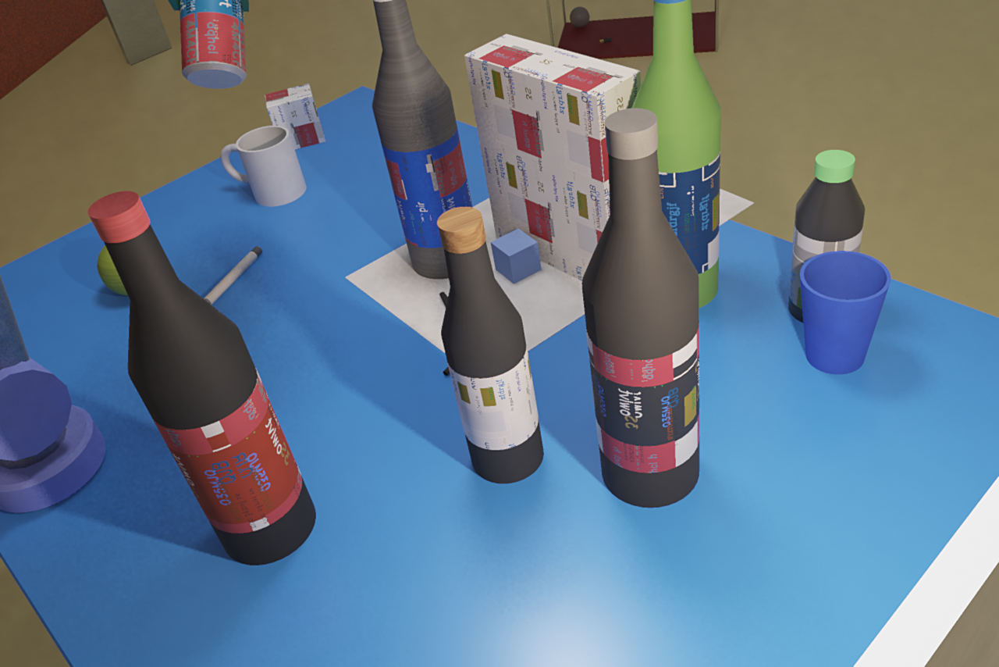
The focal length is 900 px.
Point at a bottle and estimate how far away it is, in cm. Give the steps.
Location: (642, 329)
Edges: (584, 308), (698, 308)
Span in the image = 698 - 584 = 114 px
Actual span: about 7.3 cm
Distance from the camera = focal length * actual span / span in the image = 900 * 7.3 / 114 = 57.6 cm
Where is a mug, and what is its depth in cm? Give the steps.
Location: (268, 165)
Edges: (250, 131), (274, 206)
Span in the image = sqrt((274 - 250)^2 + (206 - 131)^2) = 79 px
Actual span: about 9.8 cm
Distance from the camera = focal length * actual span / span in the image = 900 * 9.8 / 79 = 111.6 cm
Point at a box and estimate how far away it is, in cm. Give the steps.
Location: (296, 115)
Edges: (286, 89), (302, 147)
Span in the image = sqrt((302 - 286)^2 + (147 - 89)^2) = 60 px
Actual span: about 7.8 cm
Distance from the camera = focal length * actual span / span in the image = 900 * 7.8 / 60 = 117.0 cm
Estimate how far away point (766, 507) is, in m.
0.66
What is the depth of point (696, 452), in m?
0.67
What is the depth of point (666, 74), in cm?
71.9
